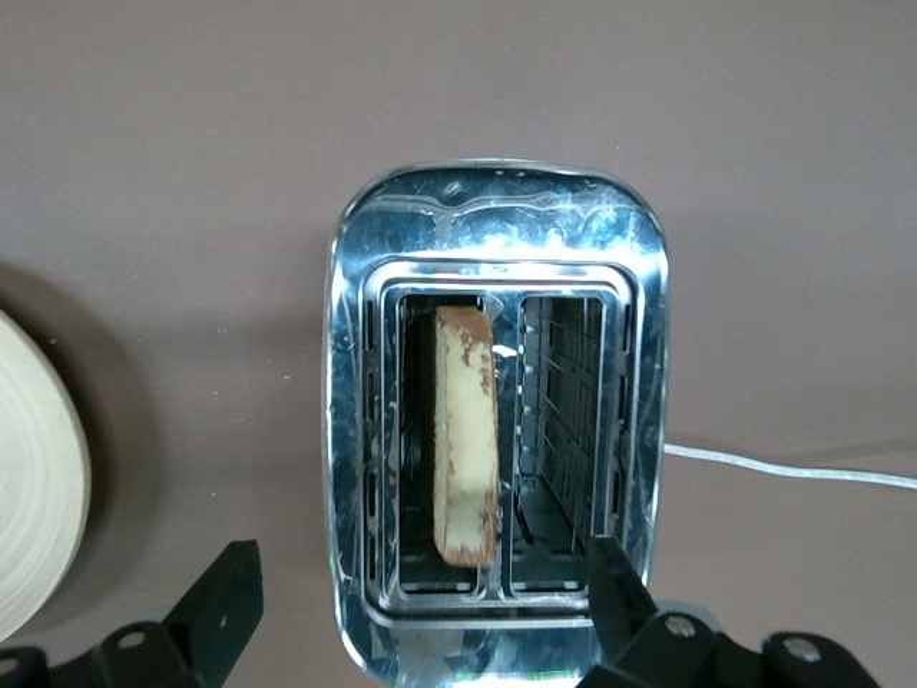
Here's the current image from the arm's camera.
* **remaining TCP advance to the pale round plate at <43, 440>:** 22.0 cm
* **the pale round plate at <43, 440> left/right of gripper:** left
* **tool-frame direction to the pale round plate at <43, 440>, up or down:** down
